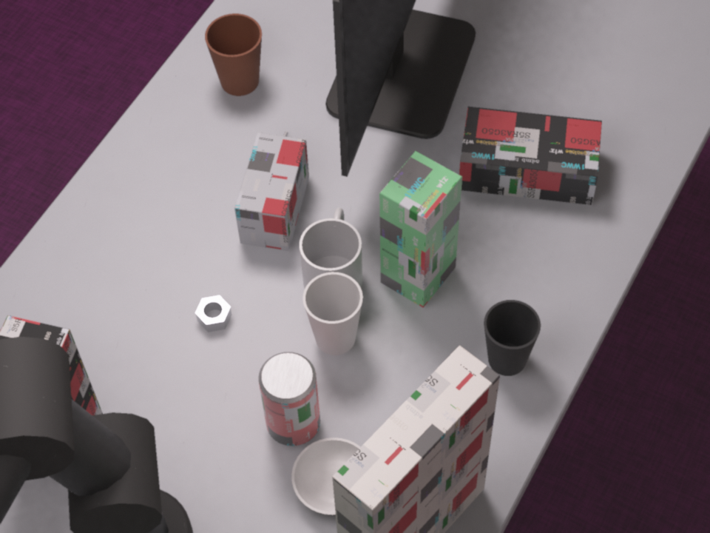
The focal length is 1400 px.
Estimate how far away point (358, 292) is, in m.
1.683
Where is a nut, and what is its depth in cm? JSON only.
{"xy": [209, 306], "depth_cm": 177.3}
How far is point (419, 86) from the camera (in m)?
1.957
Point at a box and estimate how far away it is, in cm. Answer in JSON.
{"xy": [419, 228], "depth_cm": 163.2}
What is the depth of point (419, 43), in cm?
200.0
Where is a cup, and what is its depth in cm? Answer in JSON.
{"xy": [512, 332], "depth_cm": 172.4}
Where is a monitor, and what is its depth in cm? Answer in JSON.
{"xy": [409, 64], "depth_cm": 197.9}
